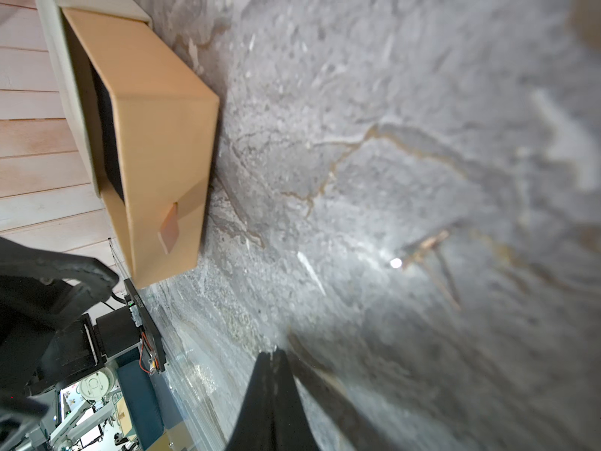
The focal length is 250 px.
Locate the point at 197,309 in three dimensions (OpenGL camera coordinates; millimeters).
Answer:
(-73, -55, -169)

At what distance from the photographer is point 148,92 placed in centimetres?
6.5

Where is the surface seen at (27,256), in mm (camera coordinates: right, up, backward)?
(-123, -13, -100)

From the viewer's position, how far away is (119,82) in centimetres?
6.3

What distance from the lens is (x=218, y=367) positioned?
0.554ft

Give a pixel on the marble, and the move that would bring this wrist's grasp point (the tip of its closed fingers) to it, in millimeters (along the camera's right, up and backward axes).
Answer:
(434, 117), offset (32, 66, 51)

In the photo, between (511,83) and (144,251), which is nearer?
(511,83)

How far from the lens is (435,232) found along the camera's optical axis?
49 millimetres

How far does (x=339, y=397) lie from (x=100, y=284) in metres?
0.107

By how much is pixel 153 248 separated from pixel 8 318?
0.088 metres

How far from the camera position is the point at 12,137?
43.8 centimetres

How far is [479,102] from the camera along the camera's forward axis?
0.040 m

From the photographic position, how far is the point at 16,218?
1.541 ft

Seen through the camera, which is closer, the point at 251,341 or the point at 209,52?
the point at 209,52

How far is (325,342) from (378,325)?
23mm

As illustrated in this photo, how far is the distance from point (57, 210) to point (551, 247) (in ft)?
2.478

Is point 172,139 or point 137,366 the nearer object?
point 172,139

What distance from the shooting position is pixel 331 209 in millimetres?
65
